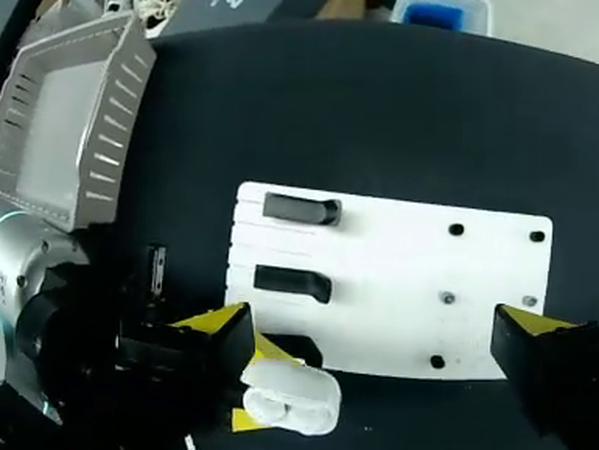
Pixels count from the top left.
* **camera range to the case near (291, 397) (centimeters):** 14.4
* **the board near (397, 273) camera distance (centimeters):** 27.2
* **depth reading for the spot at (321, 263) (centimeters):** 28.7
